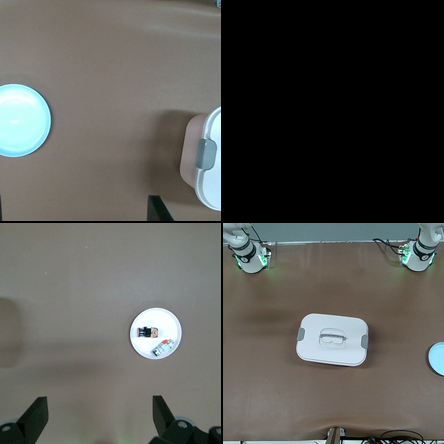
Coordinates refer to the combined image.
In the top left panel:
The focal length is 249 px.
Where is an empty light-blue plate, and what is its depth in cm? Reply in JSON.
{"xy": [13, 120], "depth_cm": 64.4}
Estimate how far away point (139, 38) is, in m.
0.678
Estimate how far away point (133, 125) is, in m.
0.678
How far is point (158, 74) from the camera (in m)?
0.684
